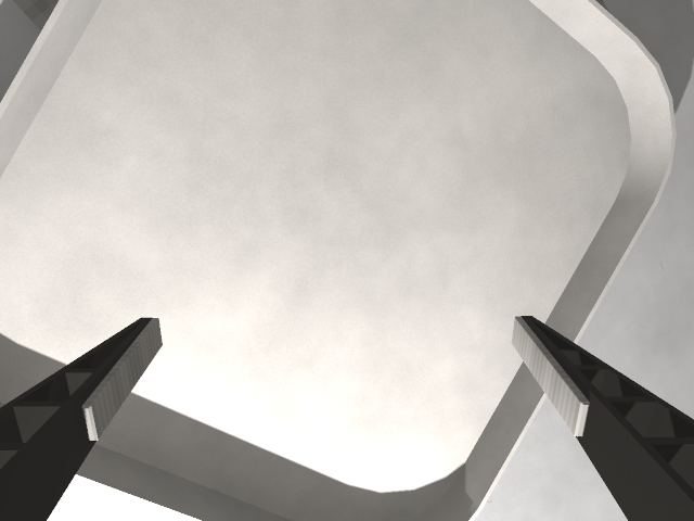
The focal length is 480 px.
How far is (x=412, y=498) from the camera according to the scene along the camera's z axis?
0.872 ft

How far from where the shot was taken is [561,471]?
0.292 meters

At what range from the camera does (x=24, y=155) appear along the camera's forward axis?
7.91 inches

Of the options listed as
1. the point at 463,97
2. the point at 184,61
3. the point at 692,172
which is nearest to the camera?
the point at 184,61

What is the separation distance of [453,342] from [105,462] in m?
0.176

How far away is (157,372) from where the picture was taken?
0.739 ft

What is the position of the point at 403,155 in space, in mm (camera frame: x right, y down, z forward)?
(28, -52, 239)

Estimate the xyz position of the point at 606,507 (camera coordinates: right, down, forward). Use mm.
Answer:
(163, 155, 304)

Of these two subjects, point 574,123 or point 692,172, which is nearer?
point 574,123

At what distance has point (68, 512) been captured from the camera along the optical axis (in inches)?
8.99

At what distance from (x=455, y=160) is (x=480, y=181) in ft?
0.059

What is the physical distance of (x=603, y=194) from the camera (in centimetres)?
26.8

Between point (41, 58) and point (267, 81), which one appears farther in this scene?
point (267, 81)

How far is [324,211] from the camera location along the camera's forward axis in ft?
0.765

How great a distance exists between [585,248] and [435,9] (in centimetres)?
15.0

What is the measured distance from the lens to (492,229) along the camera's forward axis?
0.837ft

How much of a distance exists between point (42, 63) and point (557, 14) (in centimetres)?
23.3
